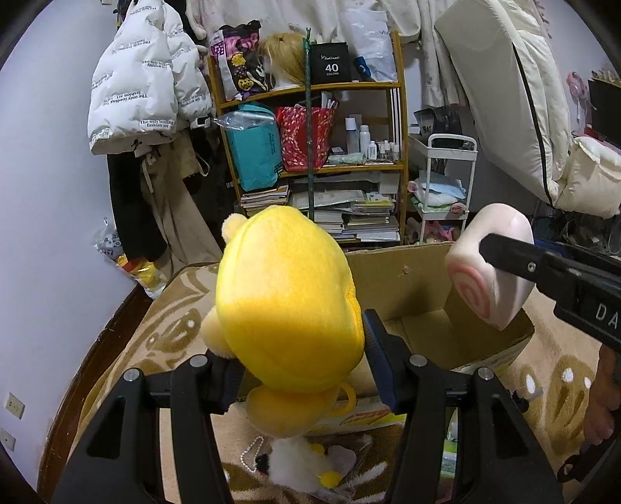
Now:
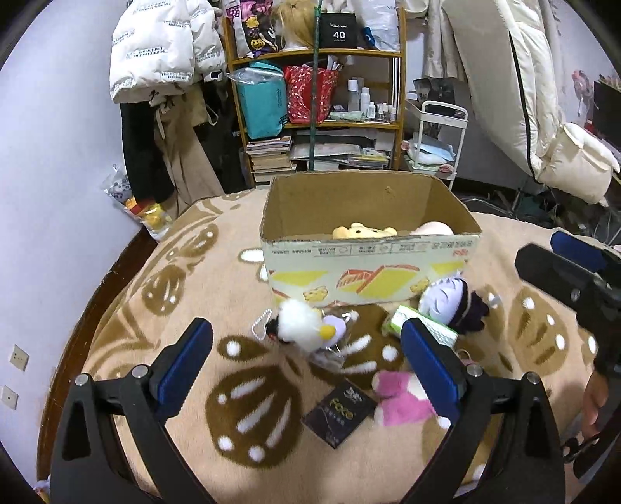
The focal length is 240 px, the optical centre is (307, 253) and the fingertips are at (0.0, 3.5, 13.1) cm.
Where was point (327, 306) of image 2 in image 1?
[333, 434]
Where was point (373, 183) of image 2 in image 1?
[390, 265]
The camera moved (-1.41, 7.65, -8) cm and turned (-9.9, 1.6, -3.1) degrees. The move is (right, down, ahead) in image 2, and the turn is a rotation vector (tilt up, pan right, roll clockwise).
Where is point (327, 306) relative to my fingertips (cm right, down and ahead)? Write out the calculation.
In image 1: (333, 434)
Lens distortion: too large to triangulate
Estimated depth ~ 29.2 cm
Right of the camera ~ 2.5 cm
Down from the camera ~ 6.6 cm
From the fingertips = (right, down, depth) - fingertips = (2.5, 6.6, 29.2) - (0.0, 3.5, 13.1) = (2.5, 3.1, 16.1) cm
If I closed now, would that point be between the fingertips? no
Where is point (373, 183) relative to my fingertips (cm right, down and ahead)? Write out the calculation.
In image 1: (390, 265)
Lens distortion: too large to triangulate
Estimated depth ~ 33.1 cm
Right of the camera ~ 9.7 cm
Down from the camera ~ -10.2 cm
From the fingertips = (right, down, depth) - fingertips = (9.7, -10.2, 33.1) - (0.0, 3.5, 13.1) = (9.7, -13.7, 20.0) cm
If I closed now, would that point be between the fingertips? no
